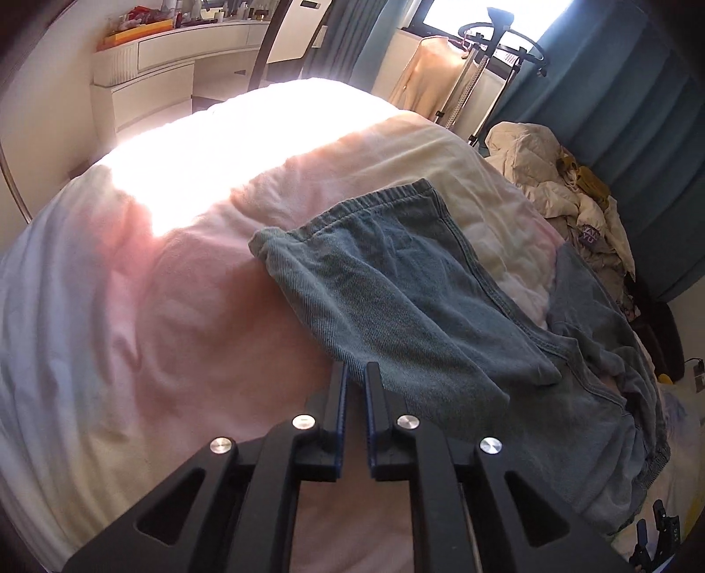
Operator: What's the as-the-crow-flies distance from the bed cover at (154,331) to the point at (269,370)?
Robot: 3.4 inches
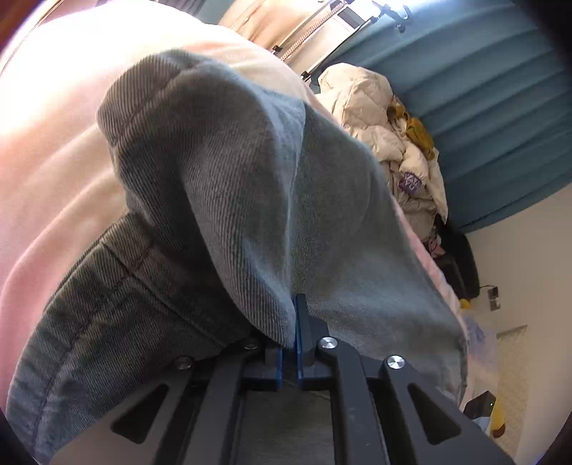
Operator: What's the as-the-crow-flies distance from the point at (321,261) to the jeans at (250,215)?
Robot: 3.2 inches
